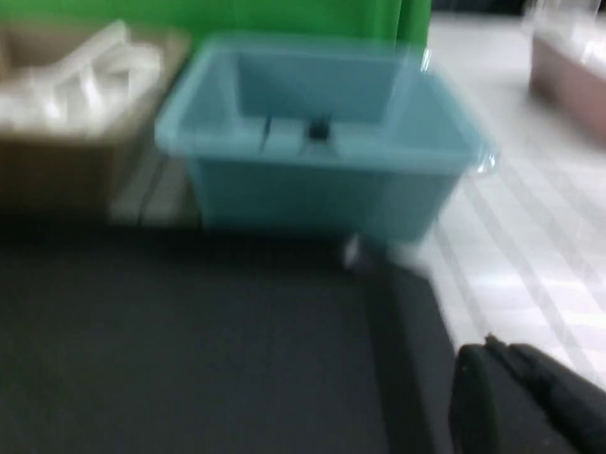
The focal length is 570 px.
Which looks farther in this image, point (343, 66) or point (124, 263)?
point (343, 66)

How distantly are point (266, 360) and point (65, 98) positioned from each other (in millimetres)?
428

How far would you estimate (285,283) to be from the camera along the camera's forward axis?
0.39 metres

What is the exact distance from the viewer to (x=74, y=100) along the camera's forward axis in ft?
1.99

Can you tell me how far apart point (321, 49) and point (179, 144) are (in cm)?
30.0

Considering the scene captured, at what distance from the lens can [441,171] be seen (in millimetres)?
374

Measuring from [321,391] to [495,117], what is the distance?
527 millimetres

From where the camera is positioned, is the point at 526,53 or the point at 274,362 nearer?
the point at 274,362

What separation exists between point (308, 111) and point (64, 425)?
17.81 inches

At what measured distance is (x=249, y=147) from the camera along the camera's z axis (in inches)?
14.72

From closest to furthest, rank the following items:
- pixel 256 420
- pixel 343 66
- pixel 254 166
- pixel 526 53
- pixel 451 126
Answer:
pixel 256 420 → pixel 254 166 → pixel 451 126 → pixel 343 66 → pixel 526 53

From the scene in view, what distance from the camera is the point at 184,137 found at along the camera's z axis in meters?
0.38

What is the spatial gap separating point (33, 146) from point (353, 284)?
23.4 cm

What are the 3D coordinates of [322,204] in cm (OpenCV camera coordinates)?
(1.4, -1.6, 40.9)

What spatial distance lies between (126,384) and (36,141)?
0.596 ft

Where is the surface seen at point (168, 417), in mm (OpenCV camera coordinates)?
(-66, 94, 280)

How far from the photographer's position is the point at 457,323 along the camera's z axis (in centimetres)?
36.6

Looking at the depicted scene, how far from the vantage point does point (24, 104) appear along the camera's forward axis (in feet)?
1.93

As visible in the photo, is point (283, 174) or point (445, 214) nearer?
point (283, 174)

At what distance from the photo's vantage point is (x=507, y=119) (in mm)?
721

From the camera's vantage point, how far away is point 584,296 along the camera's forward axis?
40.3cm

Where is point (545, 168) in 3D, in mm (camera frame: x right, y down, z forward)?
(249, -60, 598)

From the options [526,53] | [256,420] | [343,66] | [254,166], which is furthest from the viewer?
[526,53]
